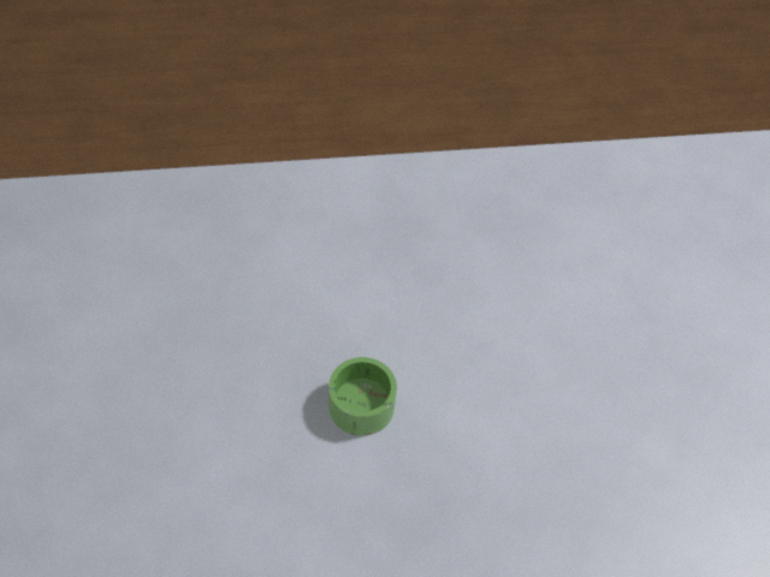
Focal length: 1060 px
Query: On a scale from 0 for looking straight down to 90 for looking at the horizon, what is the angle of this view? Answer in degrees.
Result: about 35 degrees
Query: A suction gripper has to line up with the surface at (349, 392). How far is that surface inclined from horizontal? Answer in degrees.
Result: about 0 degrees
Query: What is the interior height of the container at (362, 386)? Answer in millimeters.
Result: about 15 mm
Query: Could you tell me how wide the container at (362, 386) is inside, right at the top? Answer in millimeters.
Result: about 26 mm
